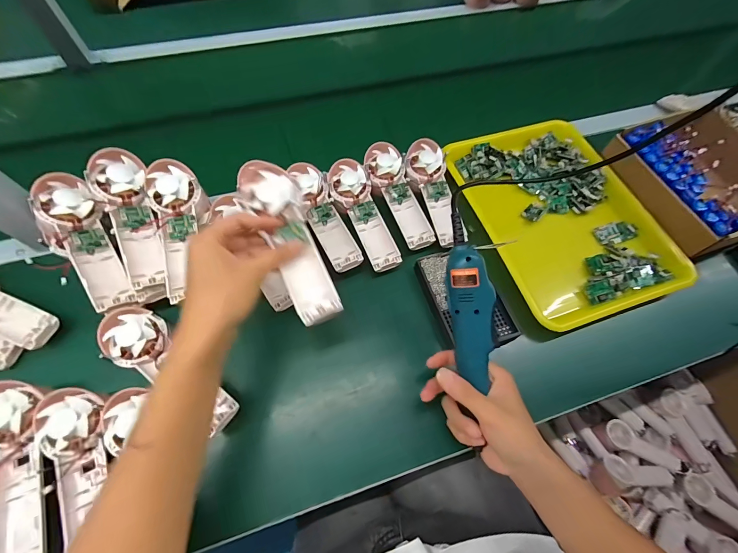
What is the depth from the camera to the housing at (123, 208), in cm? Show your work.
Edges: (110, 147), (143, 290)
True size across the view ≈ 17.7 cm
Size in pixels = √((143 − 110)² + (290 − 147)²) = 147 px
Focal length ≈ 320 px
Depth = focal length × true size / size in pixels = 320 × 17.7 / 147 = 38.5 cm
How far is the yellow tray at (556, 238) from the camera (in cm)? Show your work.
Edges: (517, 128), (624, 310)
True size across the view ≈ 33.6 cm
Size in pixels = √((624 − 517)² + (310 − 128)²) = 211 px
Depth = focal length × true size / size in pixels = 320 × 33.6 / 211 = 51.0 cm
